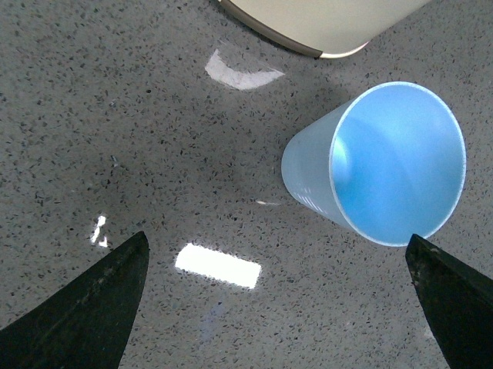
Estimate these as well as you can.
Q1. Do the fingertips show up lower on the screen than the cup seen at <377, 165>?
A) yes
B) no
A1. A) yes

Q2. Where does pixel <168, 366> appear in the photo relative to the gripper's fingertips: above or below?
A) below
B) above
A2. A) below

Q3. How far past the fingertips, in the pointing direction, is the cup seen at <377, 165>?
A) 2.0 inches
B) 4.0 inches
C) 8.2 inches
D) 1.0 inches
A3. B) 4.0 inches

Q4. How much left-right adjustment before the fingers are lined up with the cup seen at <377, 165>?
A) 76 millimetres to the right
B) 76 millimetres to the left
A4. A) 76 millimetres to the right

